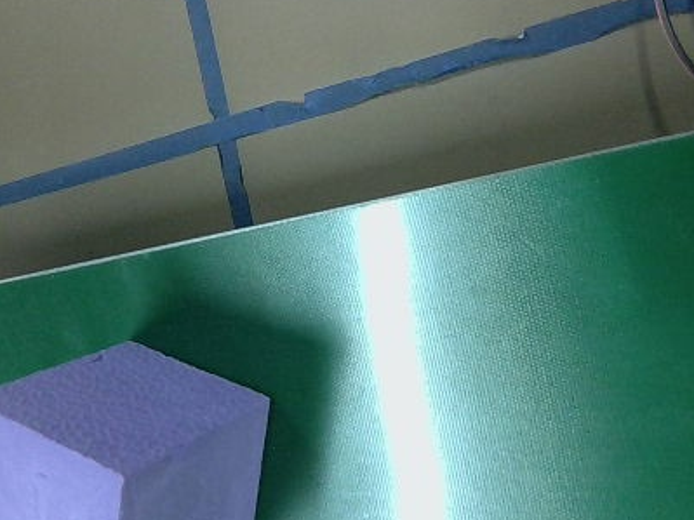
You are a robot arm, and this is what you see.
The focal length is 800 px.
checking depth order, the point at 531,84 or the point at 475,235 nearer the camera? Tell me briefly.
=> Looks like the point at 475,235.
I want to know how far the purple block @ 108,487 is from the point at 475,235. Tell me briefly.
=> Estimated: 4.6 inches.
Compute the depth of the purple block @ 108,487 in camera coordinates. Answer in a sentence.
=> Its depth is about 8.5 inches.
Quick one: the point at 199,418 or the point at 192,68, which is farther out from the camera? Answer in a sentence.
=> The point at 192,68 is the farther one.
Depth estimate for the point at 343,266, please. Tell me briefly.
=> Looks like 9.2 inches.
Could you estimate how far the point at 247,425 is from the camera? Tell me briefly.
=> About 9.8 inches.
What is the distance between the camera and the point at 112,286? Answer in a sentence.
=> The depth is 11.1 inches.
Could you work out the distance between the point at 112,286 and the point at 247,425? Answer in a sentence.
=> My estimate is 2.9 inches.
